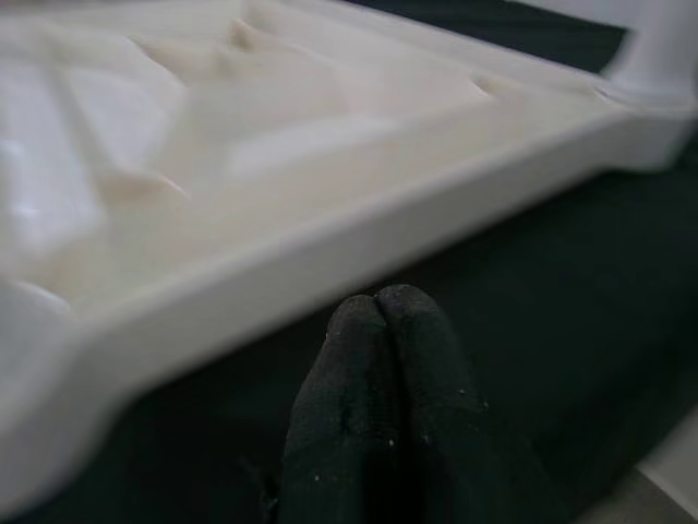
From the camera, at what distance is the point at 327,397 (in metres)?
0.064

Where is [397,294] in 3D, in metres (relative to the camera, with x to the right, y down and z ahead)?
(0.009, 0.007, 0.089)

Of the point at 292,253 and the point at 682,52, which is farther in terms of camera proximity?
the point at 682,52

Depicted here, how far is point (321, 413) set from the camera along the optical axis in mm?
62

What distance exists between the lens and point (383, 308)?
0.085 meters

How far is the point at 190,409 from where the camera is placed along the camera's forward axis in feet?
0.471

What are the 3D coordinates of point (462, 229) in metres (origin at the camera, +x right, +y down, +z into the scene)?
(0.050, -0.014, 0.202)

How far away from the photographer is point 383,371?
6.8 cm

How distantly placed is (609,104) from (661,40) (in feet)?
0.117

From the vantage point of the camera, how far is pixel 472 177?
192 millimetres

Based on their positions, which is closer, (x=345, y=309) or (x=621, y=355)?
(x=345, y=309)

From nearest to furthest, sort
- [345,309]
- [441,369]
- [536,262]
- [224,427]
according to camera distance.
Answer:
[441,369] < [345,309] < [224,427] < [536,262]

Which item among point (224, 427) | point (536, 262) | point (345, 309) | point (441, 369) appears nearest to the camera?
point (441, 369)

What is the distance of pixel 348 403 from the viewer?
0.204 ft

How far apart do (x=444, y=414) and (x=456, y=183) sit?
14.2cm

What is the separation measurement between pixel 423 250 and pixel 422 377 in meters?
0.129

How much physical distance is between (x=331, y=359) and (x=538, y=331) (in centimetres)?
12.6

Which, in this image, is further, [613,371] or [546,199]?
[546,199]

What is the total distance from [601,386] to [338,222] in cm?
11.1

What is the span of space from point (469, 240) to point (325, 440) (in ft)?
0.537

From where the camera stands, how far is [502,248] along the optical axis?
8.06 inches

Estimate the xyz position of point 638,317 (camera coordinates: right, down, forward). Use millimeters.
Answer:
(116, 23, 179)

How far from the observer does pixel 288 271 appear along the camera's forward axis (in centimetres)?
15.7
